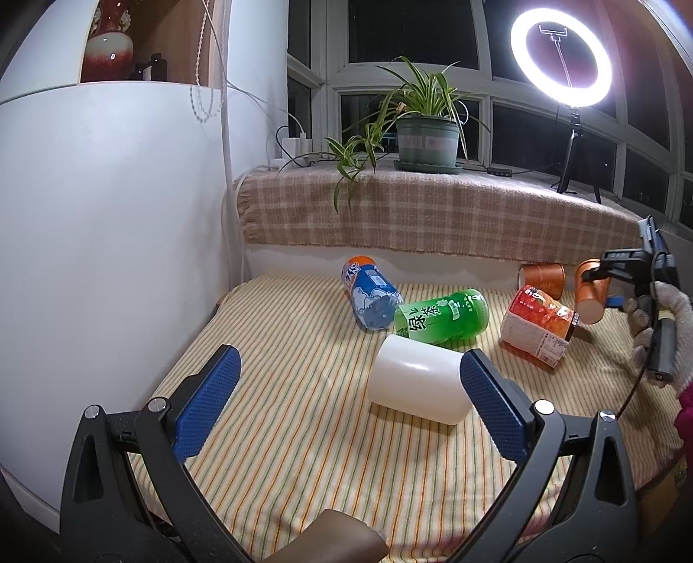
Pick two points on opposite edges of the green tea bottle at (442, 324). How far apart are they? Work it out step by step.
Real span ≈ 5.6 cm
Endpoints: (436, 297), (447, 341)
Span in pixels = √((447 − 436)² + (341 − 297)²) = 45 px
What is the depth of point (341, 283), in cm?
48.5
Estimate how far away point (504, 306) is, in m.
0.40
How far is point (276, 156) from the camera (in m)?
0.63
